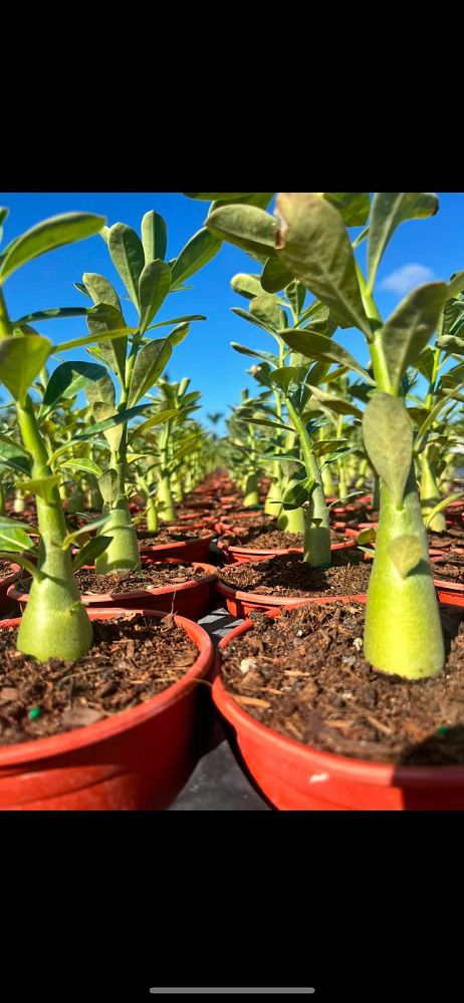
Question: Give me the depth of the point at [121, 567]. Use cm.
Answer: 45 cm.

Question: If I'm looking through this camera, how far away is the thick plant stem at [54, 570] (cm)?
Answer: 28 cm.

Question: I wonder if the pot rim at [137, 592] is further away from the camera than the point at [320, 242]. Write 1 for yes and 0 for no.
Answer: 1

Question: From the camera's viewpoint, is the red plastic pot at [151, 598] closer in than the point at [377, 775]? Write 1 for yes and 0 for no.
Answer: 0

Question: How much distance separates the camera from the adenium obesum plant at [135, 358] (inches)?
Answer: 16 in.

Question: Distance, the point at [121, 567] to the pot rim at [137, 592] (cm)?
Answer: 6 cm.

